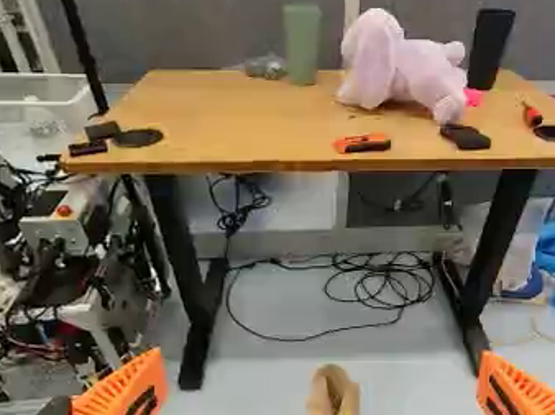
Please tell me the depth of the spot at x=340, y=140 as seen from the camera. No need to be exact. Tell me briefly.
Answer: The camera is 733 mm from the spot at x=340, y=140.
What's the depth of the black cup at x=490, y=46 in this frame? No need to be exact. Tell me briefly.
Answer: Maybe 971 mm.
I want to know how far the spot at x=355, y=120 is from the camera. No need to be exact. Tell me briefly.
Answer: About 835 mm from the camera.
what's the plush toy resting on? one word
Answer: table
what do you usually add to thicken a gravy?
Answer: flour or cornstarch
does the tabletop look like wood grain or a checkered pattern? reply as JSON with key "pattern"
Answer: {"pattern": "wood grain"}
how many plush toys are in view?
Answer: just one
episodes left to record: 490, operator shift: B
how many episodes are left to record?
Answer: 490 episodes
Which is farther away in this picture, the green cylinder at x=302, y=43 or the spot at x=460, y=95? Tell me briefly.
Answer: The green cylinder at x=302, y=43.
